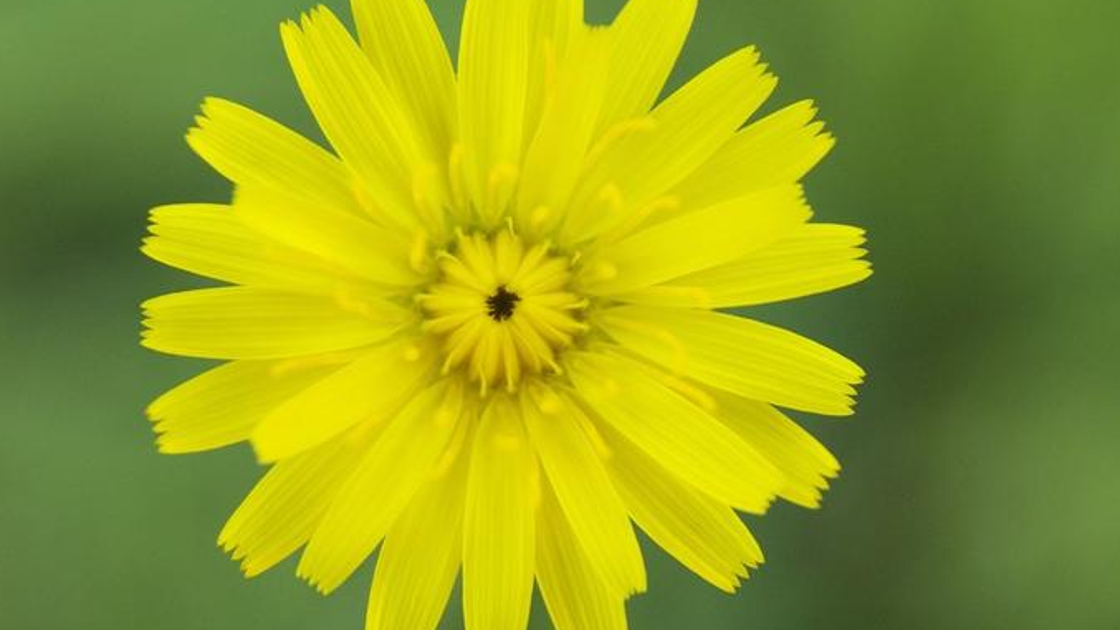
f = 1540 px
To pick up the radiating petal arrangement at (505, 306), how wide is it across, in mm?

30 mm or so.

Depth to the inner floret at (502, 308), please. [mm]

65 mm, roughly.

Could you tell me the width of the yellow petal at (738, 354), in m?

Looks like 0.003 m.

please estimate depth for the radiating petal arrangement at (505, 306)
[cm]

Looks like 6.5 cm.

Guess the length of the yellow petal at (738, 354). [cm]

My estimate is 1.1 cm.

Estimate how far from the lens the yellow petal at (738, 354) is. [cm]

The camera is 6.4 cm from the yellow petal at (738, 354).

